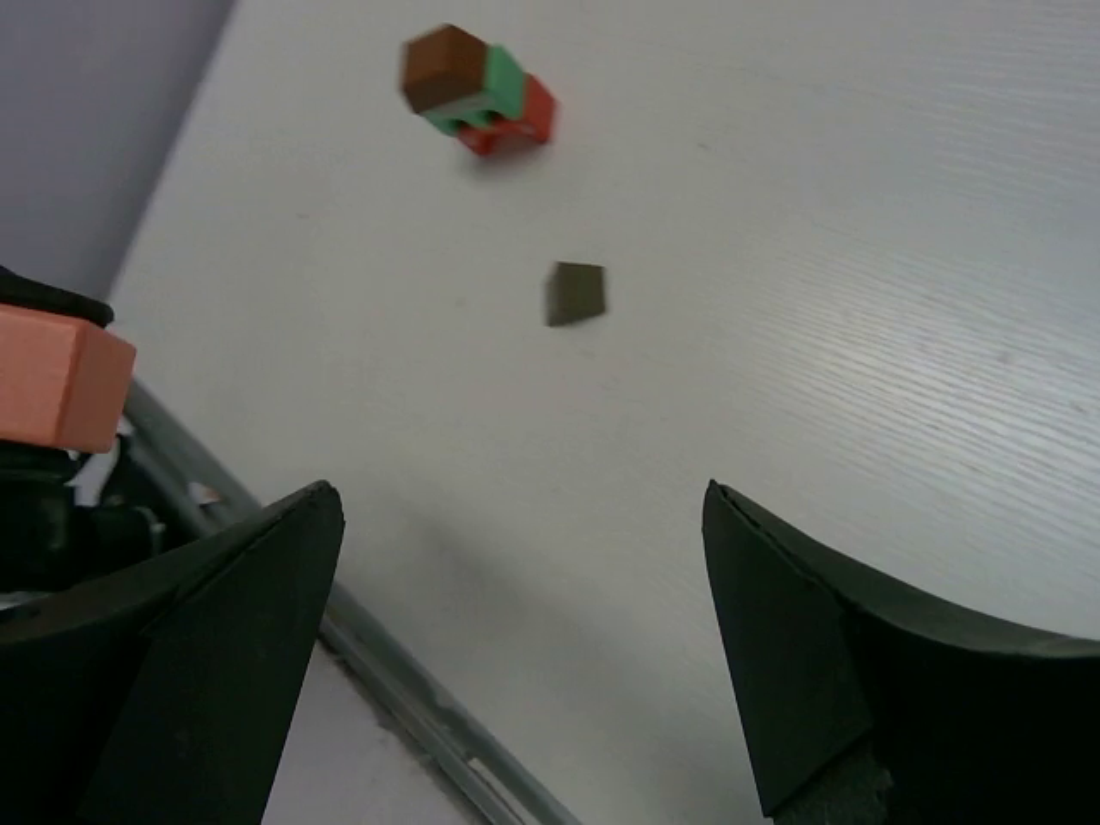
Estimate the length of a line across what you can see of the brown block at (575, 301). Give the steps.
True span ≈ 3.4 cm
Edges: (575, 263), (575, 323)
Apparent span = 323 - 263 = 60 px
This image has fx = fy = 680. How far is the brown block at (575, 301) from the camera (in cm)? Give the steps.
Distance = focal length × true span / apparent span = 680 × 3.4 / 60 = 38.5 cm
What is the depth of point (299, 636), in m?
0.12
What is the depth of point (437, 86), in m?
0.37
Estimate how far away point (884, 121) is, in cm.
31.7
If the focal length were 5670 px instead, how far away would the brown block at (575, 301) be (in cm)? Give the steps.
Distance = focal length × true span / apparent span = 5670 × 3.4 / 60 = 321.3 cm
